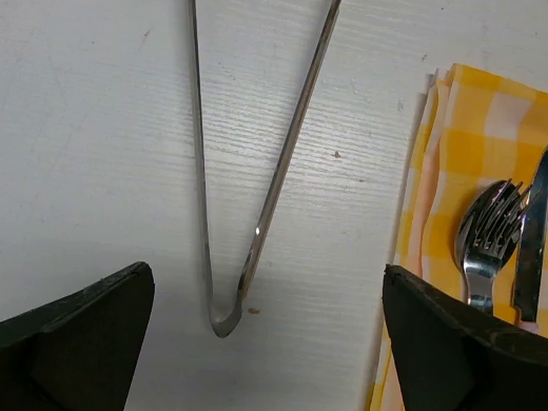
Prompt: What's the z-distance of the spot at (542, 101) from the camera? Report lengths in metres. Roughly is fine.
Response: About 0.25m from the camera.

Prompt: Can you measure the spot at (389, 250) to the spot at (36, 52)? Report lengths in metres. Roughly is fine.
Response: Straight line: 0.23m.

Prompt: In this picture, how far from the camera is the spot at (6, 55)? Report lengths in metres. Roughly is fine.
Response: It's roughly 0.23m from the lens.

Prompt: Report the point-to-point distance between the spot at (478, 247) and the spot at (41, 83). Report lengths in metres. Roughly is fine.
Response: roughly 0.27m

